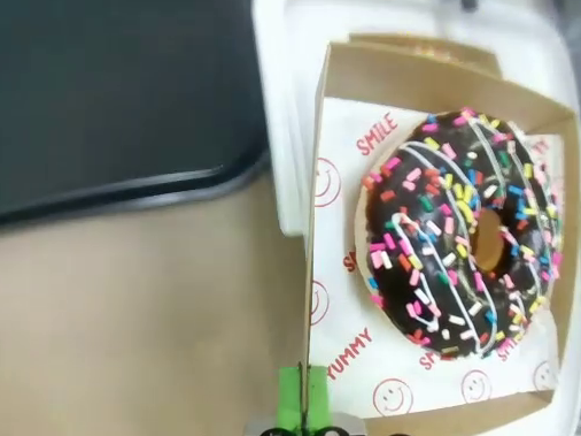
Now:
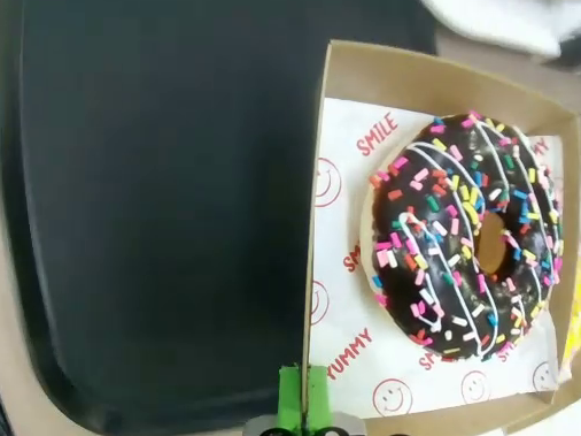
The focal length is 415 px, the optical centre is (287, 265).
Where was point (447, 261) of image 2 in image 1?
moved
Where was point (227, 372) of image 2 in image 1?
[58, 175]
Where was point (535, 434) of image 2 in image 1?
hidden
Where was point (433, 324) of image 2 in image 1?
moved
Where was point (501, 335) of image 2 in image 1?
moved
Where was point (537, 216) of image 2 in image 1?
moved
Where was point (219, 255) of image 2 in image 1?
[58, 68]
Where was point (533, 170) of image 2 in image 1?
moved
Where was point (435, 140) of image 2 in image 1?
moved
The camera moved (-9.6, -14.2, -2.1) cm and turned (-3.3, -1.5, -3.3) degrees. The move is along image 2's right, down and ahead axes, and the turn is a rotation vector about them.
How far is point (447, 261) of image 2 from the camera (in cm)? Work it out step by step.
In image 1: it moved, so can't triangulate
Depth ≈ 12.9 cm
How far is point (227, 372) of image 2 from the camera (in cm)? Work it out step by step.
In image 1: (58, 175)
Lens distortion: too large to triangulate
Depth ≈ 24.7 cm
